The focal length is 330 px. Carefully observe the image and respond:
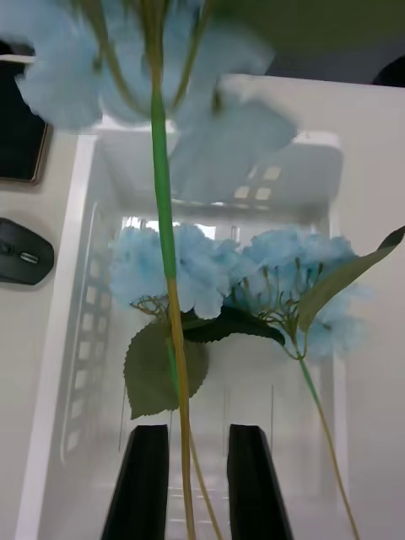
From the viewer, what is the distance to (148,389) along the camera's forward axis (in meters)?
0.349

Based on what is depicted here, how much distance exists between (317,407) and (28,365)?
1.052 ft

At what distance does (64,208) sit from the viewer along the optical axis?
403 mm

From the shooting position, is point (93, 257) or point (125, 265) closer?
point (125, 265)

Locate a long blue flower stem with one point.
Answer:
(164, 253)

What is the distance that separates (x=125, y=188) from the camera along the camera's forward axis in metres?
0.377

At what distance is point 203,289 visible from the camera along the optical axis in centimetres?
26.3

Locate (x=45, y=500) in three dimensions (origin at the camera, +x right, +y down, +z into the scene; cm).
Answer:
(-11.6, 17.3, 24.5)

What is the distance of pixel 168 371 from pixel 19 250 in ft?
0.687

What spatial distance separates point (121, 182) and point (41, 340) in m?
0.198

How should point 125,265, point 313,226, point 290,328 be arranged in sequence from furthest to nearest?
point 313,226, point 290,328, point 125,265

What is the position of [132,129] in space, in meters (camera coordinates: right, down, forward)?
(-0.061, -0.128, 0.300)

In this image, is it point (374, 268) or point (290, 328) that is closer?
point (290, 328)

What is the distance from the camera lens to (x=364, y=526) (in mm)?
344

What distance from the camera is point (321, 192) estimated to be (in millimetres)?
377

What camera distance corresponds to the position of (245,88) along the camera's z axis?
0.454 metres

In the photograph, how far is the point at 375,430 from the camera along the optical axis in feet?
1.197

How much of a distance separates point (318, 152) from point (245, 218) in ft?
0.388
